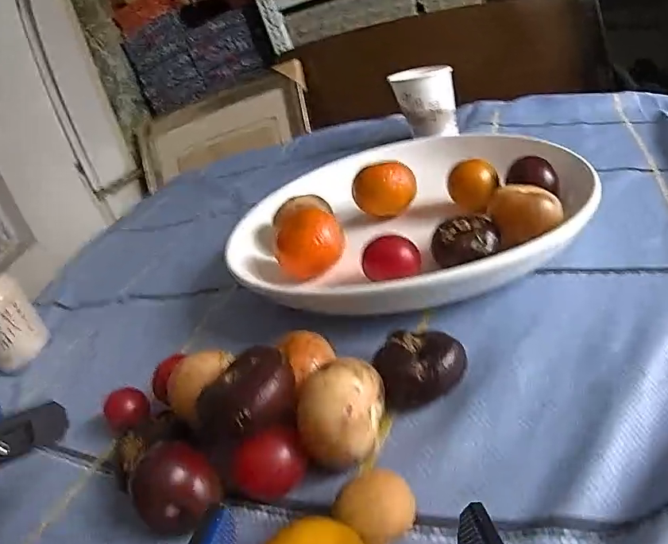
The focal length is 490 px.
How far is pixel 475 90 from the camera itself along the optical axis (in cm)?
127.2

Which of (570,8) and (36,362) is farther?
(570,8)

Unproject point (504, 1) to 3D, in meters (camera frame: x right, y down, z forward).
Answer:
(0.438, -0.764, 1.129)

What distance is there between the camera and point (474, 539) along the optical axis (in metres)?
0.093

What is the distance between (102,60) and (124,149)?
36.5 centimetres

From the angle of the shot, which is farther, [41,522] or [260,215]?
[260,215]

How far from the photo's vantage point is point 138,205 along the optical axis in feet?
2.417

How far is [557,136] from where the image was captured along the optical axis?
47.4 cm

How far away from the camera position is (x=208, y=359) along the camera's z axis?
0.723ft

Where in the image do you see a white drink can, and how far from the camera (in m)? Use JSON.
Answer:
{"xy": [6, 325], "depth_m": 0.382}

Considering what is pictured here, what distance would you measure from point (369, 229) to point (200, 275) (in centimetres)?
15.2

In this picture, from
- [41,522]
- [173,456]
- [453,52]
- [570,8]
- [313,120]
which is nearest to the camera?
[173,456]

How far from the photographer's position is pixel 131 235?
24.08 inches

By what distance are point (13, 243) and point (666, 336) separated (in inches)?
64.97

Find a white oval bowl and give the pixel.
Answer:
[577,210]

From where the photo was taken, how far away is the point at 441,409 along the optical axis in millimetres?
200

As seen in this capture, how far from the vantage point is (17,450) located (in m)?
0.158

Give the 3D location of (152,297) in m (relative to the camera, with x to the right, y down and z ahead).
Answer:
(-0.160, 0.017, 0.414)

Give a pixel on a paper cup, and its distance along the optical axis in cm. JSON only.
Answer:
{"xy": [426, 99], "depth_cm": 52.1}

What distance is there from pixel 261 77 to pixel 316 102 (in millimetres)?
203
